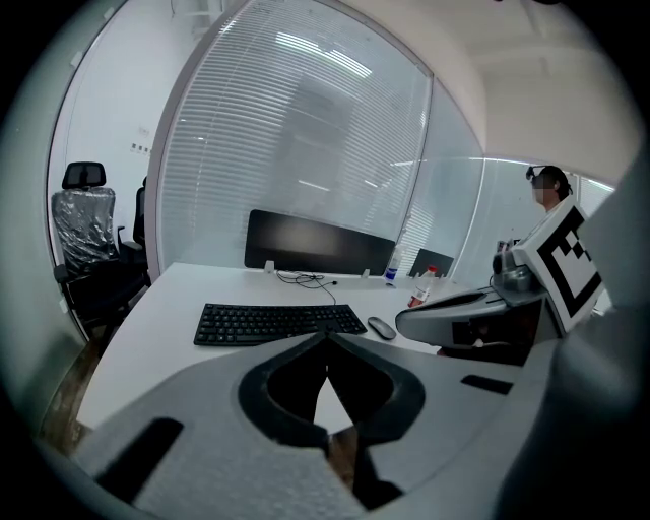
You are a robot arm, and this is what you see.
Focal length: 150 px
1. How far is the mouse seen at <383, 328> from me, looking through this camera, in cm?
45 cm
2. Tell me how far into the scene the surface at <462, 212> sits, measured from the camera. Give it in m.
1.19 m
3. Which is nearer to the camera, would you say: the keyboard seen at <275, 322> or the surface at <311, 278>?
the keyboard seen at <275, 322>
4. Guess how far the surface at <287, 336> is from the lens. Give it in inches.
13 in
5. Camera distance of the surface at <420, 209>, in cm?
92 cm
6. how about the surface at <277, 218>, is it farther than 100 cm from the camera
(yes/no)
no
